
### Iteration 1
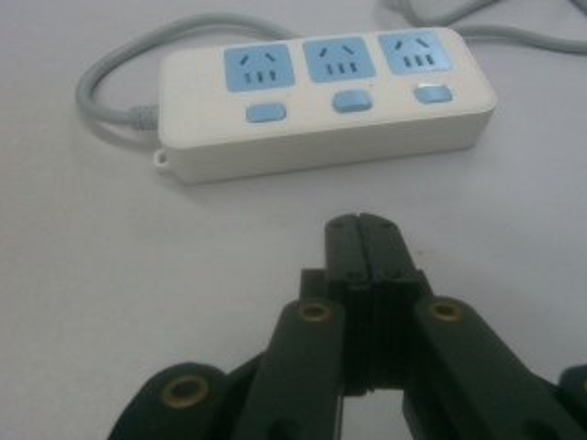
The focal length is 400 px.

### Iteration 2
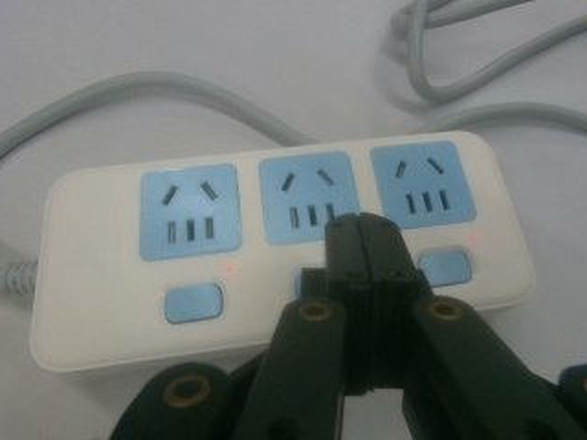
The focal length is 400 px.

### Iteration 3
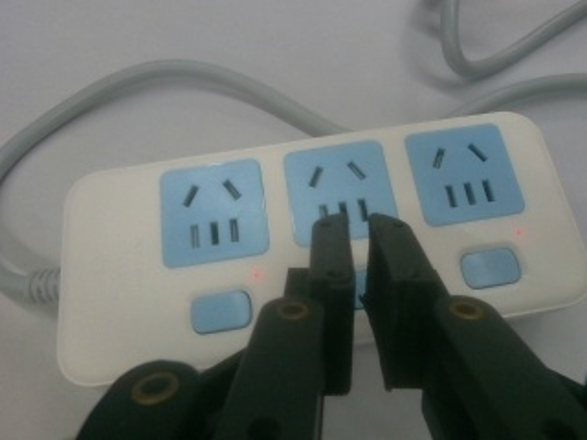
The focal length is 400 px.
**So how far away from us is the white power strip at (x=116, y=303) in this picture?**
approximately 12.6 centimetres

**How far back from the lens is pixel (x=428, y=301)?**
approximately 7.1 centimetres

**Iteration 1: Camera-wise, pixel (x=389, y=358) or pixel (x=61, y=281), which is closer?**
pixel (x=389, y=358)

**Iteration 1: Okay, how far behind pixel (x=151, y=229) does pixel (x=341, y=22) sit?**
approximately 7.9 centimetres

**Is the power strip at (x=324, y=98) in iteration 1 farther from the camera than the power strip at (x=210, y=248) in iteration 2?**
yes

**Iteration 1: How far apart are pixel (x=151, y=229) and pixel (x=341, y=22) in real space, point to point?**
approximately 19.2 centimetres

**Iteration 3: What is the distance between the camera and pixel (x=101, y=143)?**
approximately 18.0 centimetres

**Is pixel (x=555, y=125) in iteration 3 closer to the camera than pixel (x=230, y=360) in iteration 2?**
no

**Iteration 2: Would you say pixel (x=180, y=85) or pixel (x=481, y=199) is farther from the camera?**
pixel (x=180, y=85)

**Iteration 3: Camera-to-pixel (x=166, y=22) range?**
approximately 20.0 centimetres

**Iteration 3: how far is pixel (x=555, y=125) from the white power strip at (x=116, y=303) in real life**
approximately 18.5 centimetres

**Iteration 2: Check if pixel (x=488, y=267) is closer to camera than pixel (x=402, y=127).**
yes

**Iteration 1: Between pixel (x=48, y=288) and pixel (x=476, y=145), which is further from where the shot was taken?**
pixel (x=476, y=145)

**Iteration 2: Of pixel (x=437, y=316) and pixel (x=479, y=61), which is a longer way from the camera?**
pixel (x=479, y=61)

